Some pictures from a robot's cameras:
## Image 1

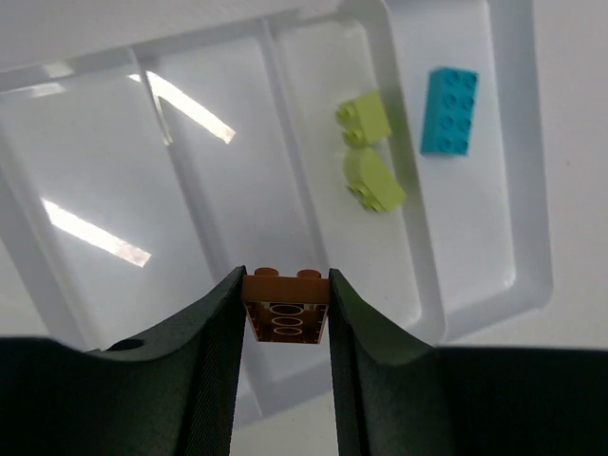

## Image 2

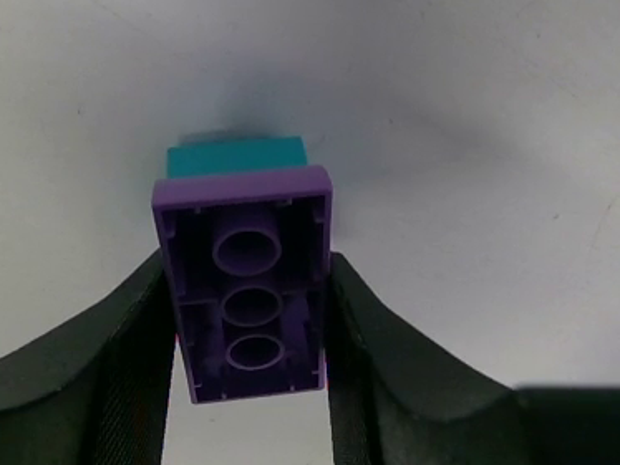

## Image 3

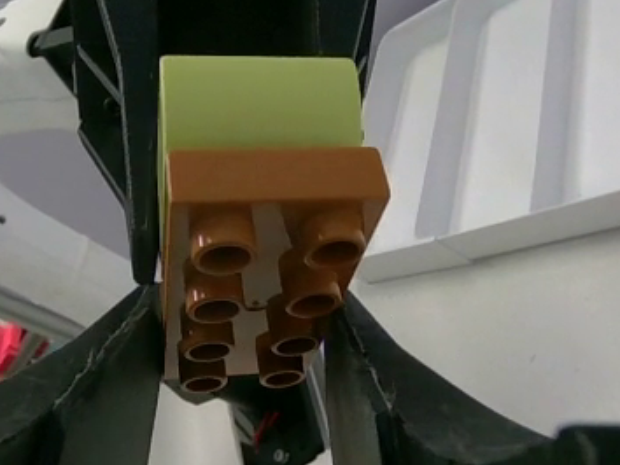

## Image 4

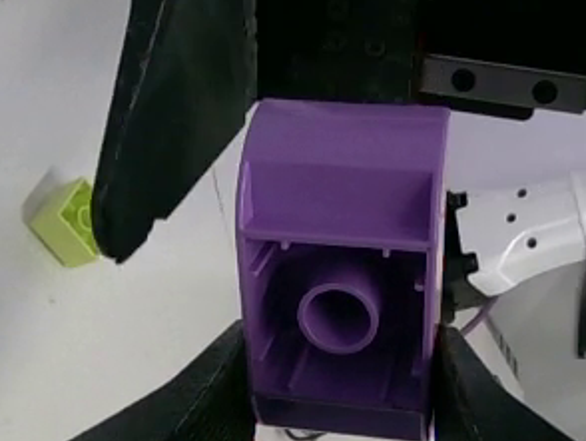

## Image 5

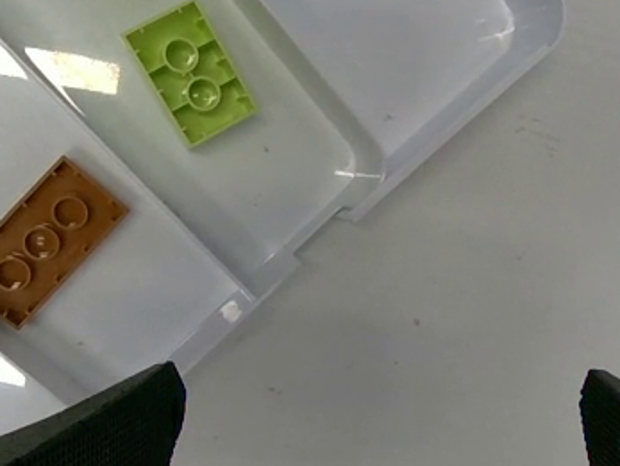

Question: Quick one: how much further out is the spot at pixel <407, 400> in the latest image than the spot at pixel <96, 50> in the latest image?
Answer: The spot at pixel <407, 400> in the latest image is farther by 2.2in.

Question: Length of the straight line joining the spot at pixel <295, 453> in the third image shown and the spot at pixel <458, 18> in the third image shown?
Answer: It's about 16.3in.

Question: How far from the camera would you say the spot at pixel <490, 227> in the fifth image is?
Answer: Looks like 13.8in.

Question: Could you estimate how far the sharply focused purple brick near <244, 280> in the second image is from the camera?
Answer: About 5.1in.

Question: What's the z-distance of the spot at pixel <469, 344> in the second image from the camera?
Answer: The camera is 9.3in from the spot at pixel <469, 344> in the second image.

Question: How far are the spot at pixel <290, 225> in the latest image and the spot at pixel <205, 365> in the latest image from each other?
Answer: 2.9in or so.

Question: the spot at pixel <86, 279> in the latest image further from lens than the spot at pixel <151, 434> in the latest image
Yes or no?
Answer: yes

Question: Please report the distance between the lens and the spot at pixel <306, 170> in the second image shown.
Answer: 4.7in or so.

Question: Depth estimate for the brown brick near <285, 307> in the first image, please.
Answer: Looks like 5.4in.

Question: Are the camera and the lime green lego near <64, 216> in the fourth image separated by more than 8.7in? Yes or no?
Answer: yes

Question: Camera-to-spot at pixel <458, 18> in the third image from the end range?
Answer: That's 25.0in.

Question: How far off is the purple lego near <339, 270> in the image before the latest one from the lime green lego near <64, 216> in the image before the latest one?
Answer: About 11.8in.

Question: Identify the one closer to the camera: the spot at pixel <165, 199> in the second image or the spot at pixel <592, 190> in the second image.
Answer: The spot at pixel <165, 199> in the second image is nearer.

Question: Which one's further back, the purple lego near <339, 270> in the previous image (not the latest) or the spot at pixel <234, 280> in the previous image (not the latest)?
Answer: Farther: the spot at pixel <234, 280> in the previous image (not the latest)

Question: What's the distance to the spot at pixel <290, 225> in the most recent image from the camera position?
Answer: About 12.7in.

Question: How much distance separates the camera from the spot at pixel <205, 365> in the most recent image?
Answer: Around 12.8in.

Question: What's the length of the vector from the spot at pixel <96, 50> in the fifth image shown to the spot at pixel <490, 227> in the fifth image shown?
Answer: The distance is about 7.7in.

